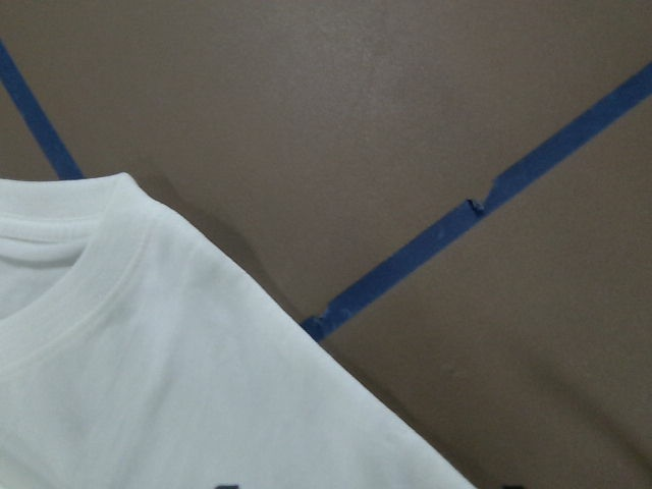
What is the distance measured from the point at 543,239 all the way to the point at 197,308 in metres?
0.134

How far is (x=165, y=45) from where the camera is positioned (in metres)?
0.216

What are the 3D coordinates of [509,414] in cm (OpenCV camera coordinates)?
(6.4, 6.0, 16.4)

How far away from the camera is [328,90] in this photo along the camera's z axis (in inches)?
7.82

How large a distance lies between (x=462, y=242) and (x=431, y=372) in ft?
0.162

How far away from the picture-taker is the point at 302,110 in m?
0.199

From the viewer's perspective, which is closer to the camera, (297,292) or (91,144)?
(297,292)

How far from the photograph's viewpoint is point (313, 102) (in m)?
0.199

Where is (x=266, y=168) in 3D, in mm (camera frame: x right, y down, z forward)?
(-25, -31, 196)

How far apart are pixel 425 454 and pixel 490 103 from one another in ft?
0.440

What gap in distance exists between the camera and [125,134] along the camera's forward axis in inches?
8.27

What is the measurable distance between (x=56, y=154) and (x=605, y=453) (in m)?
0.250

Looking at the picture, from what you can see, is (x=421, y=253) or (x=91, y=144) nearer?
(x=421, y=253)

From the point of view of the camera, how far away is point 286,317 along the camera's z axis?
0.178 meters

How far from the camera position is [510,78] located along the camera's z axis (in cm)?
18.7

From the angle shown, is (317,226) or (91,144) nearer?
(317,226)

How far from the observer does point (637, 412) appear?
0.158 metres

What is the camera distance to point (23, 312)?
20.1 centimetres

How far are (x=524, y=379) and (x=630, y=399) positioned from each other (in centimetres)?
3.5

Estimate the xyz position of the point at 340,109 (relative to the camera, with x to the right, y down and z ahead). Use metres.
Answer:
(0.006, -0.056, 0.196)

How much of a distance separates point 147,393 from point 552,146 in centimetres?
18.4
